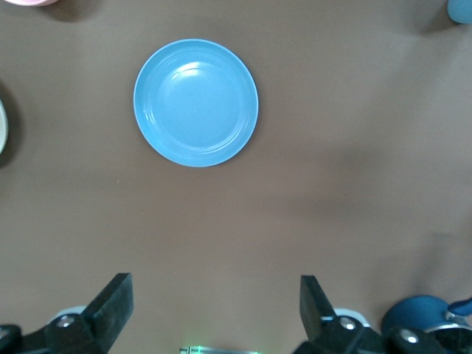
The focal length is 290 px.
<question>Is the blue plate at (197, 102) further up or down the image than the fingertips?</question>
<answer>up</answer>
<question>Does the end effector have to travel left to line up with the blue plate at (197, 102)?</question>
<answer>yes</answer>
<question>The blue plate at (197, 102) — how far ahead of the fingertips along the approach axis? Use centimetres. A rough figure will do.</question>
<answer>approx. 33 centimetres</answer>
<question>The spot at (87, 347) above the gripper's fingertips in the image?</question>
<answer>no</answer>
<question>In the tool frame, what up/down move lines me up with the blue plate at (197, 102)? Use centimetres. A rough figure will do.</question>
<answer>up 15 centimetres</answer>
